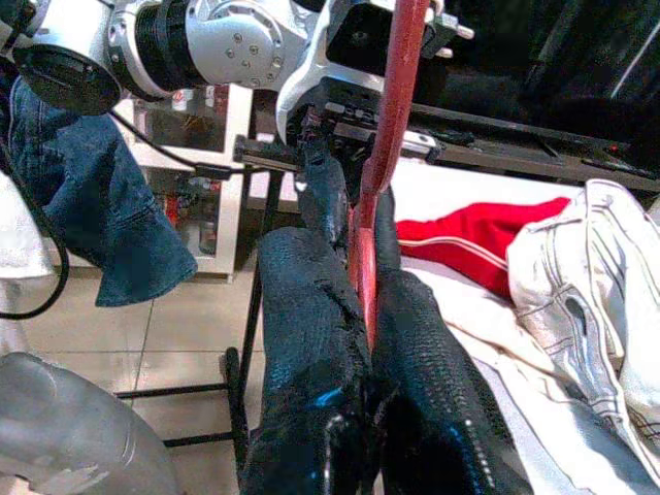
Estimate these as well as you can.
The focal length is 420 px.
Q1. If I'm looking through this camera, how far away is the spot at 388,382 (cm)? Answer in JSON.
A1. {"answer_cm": 6.4}

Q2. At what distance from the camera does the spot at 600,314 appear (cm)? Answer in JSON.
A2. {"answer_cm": 30.7}

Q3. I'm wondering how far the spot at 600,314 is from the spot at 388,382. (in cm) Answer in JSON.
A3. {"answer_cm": 31.0}

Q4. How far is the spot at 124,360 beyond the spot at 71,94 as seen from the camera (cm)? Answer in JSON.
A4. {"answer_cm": 75.0}

